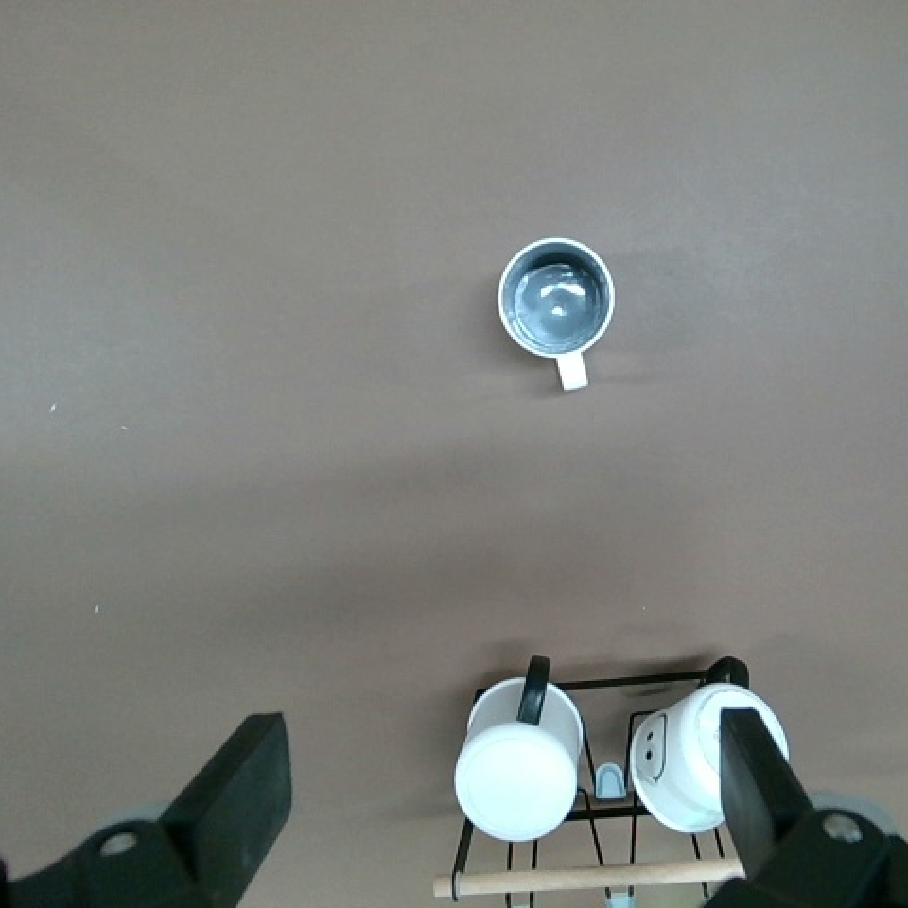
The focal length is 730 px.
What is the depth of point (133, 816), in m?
0.694
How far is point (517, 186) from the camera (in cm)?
59.6
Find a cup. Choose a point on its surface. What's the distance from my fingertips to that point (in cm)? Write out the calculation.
Where the fingertips would meet: pixel (505, 723), depth: about 16.4 cm
Cup: pixel (517, 767), depth: about 50.1 cm
Forward = object depth - fingertip depth = 50.1 - 16.4 = 33.7 cm
Right of the fingertips: about -1.4 cm
Down from the fingertips: about 15.3 cm
Straight-line distance = sqrt(forward^2 + right^2 + down^2) = sqrt(33.7^2 + (-1.4)^2 + 15.3^2) = 37.0 cm
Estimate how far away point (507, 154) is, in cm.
59.2
